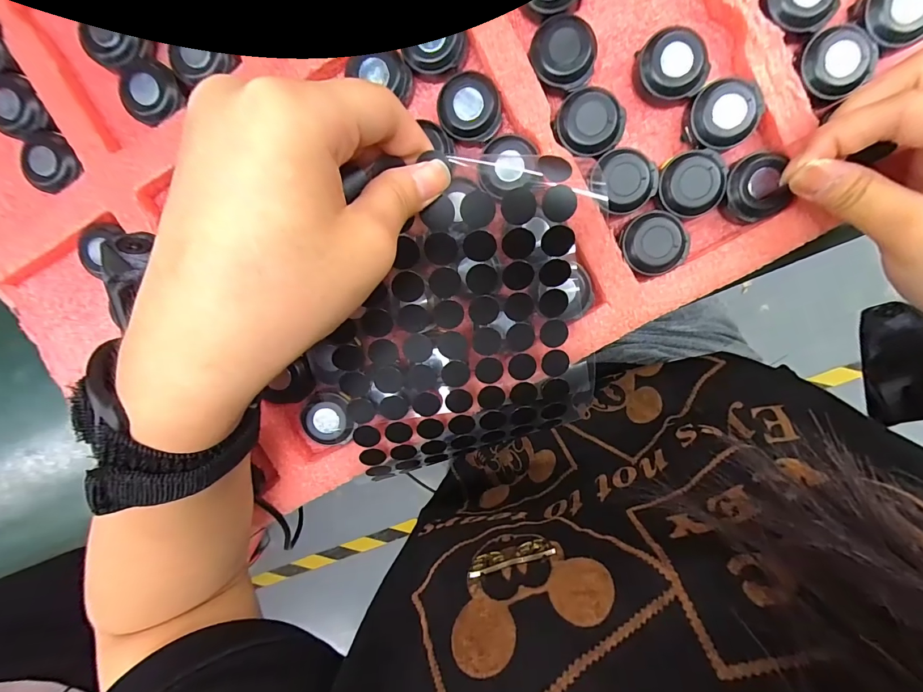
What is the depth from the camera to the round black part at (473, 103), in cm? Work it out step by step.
Opposite edges: (469, 71), (469, 144)
Real size across the view ≈ 3.4 cm
Size in pixels = 144 − 71 = 73 px
Focal length ≈ 400 px
Distance = focal length × real size / size in pixels = 400 × 3.4 / 73 = 18.6 cm
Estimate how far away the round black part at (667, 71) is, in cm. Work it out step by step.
Opposite edges: (672, 26), (672, 105)
Real size across the view ≈ 3.5 cm
Size in pixels = 105 − 26 = 79 px
Distance = focal length × real size / size in pixels = 400 × 3.5 / 79 = 17.7 cm
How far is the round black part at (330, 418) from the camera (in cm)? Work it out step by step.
Opposite edges: (301, 422), (353, 422)
Real size across the view ≈ 2.7 cm
Size in pixels = 353 − 301 = 52 px
Distance = focal length × real size / size in pixels = 400 × 2.7 / 52 = 20.8 cm
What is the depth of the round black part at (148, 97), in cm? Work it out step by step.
Opposite edges: (132, 64), (167, 118)
Real size across the view ≈ 3.1 cm
Size in pixels = √((167 − 132)² + (118 − 64)²) = 64 px
Distance = focal length × real size / size in pixels = 400 × 3.1 / 64 = 19.4 cm
